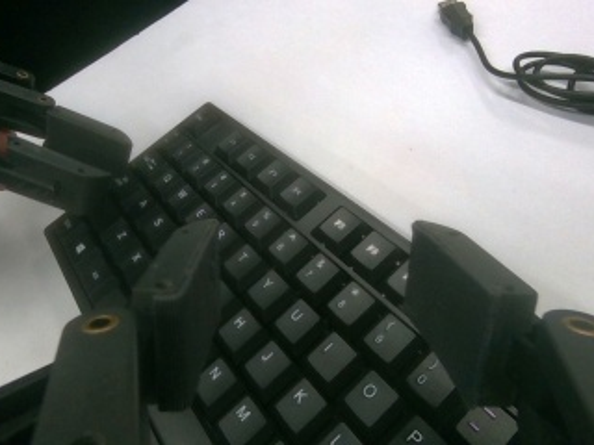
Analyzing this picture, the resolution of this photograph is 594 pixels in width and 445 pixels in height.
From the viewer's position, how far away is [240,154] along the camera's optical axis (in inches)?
8.66

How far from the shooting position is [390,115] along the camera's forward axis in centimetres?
23.8

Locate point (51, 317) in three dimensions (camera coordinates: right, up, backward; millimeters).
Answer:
(-131, -51, -208)

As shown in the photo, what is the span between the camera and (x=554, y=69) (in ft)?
0.727

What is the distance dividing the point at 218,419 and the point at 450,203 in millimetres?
139

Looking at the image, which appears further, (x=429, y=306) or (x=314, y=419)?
(x=314, y=419)

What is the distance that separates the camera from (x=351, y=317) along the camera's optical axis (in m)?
0.149

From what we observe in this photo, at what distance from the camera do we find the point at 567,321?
0.068m

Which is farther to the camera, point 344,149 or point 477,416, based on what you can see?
point 344,149

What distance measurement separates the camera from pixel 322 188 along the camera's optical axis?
19.2 cm

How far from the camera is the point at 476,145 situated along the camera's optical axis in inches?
8.31

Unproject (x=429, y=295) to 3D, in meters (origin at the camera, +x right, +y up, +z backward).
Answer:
(0.030, -0.016, -0.092)

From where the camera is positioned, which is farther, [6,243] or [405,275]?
[6,243]

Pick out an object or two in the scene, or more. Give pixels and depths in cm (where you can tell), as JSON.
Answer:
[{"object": "loose USB plug", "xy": [453, 15]}, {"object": "keys", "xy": [316, 277], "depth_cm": 16.2}]

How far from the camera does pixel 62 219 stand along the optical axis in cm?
22.6

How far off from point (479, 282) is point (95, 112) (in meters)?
0.327

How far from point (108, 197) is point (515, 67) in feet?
0.775

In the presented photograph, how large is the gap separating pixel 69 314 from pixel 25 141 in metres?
0.094
